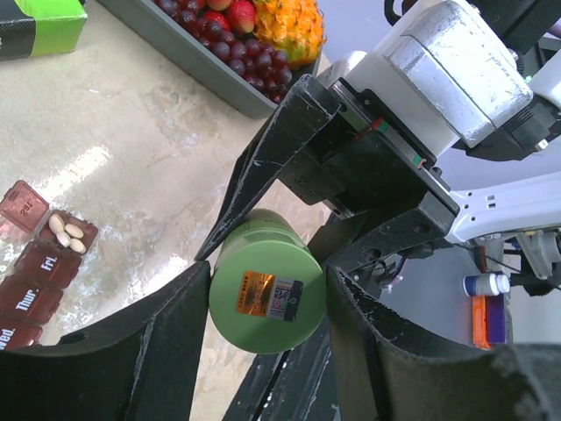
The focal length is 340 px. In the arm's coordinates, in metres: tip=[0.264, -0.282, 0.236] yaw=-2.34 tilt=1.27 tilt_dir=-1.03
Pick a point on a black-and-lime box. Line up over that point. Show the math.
Black-and-lime box: pixel (36, 26)
Where the gripper would land: (117, 300)
Gap right in the image: about -0.107 m
Gap up in the image: about 0.204 m
Image right, in the arm's axes = (cos(yaw), sin(yaw)) = (cos(-2.34), sin(-2.34)) = (-0.696, -0.718)
Image up, in the arm's axes = (-sin(yaw), cos(yaw)) = (0.718, -0.696)
Move = gap right * image right + gap up * image up = -0.107 * (-0.696, -0.718) + 0.204 * (0.718, -0.696) = (0.221, -0.065) m
Goal = tip + move = (0.264, -0.282) + (0.221, -0.065) = (0.485, -0.347) m
Length of the move = sqrt(0.221^2 + (-0.065)^2) = 0.230 m
Lined up before the move (within 0.02 m)? 0.230 >= 0.02, so no
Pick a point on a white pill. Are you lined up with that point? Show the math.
White pill: pixel (73, 230)
Where the gripper would land: (117, 300)
Gap right in the image: about -0.049 m
Gap up in the image: about 0.052 m
Image right, in the arm's axes = (cos(yaw), sin(yaw)) = (cos(-2.34), sin(-2.34)) = (-0.696, -0.718)
Image up, in the arm's axes = (-sin(yaw), cos(yaw)) = (0.718, -0.696)
Move = gap right * image right + gap up * image up = -0.049 * (-0.696, -0.718) + 0.052 * (0.718, -0.696) = (0.071, -0.001) m
Goal = tip + move = (0.264, -0.282) + (0.071, -0.001) = (0.335, -0.283) m
Length of the move = sqrt(0.071^2 + (-0.001)^2) = 0.071 m
Lined up (within 0.02 m)? 0.071 >= 0.02, so no
